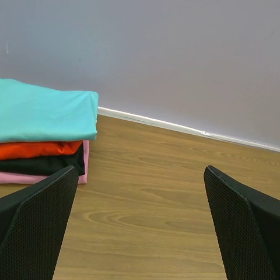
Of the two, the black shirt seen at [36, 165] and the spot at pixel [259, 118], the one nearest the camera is the black shirt seen at [36, 165].
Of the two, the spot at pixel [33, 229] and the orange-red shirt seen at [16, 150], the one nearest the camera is the spot at pixel [33, 229].
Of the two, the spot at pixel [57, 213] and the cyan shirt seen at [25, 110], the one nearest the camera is the spot at pixel [57, 213].
